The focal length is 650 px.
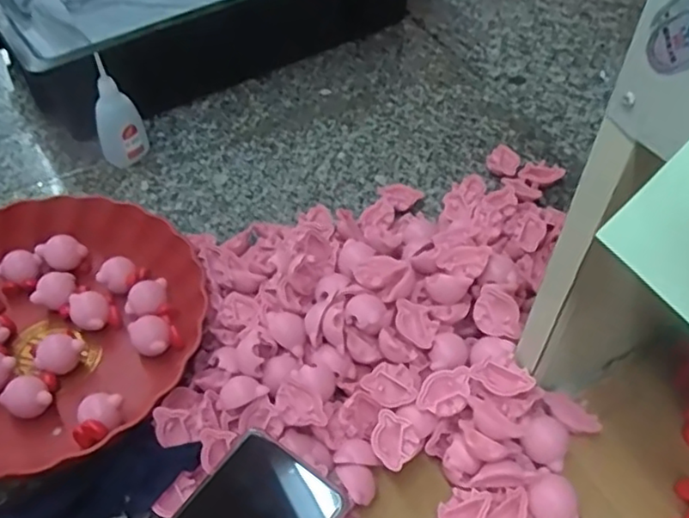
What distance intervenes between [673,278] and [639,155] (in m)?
0.060

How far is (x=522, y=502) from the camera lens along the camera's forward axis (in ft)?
1.207

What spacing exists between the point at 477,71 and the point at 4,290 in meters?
0.513

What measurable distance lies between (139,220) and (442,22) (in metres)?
0.462

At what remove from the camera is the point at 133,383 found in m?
0.464

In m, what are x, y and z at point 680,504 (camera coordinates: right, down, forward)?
(0.195, 0.143, 0.373)

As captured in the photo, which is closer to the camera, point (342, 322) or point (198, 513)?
point (198, 513)

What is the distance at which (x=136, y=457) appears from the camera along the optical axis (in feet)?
1.239

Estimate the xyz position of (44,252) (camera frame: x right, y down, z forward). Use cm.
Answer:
(-23.3, -0.4, 49.7)

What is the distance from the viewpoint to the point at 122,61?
1.940 feet

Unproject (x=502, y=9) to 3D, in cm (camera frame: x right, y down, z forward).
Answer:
(18.1, -28.3, 81.4)

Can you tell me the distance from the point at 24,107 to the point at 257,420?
1.529ft

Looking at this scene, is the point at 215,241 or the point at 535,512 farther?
the point at 215,241

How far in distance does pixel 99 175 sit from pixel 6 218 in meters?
0.116

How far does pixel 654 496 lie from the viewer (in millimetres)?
379

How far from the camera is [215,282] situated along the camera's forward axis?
0.485 metres

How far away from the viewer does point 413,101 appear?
2.255 ft

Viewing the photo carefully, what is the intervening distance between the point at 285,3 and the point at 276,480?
504 mm

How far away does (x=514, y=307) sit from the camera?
42.6 centimetres

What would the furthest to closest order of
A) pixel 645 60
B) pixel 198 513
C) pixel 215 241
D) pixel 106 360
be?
pixel 215 241
pixel 106 360
pixel 198 513
pixel 645 60

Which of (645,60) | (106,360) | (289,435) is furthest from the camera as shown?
(106,360)

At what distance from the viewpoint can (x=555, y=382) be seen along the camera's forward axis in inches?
16.55

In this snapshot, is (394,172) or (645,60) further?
(394,172)
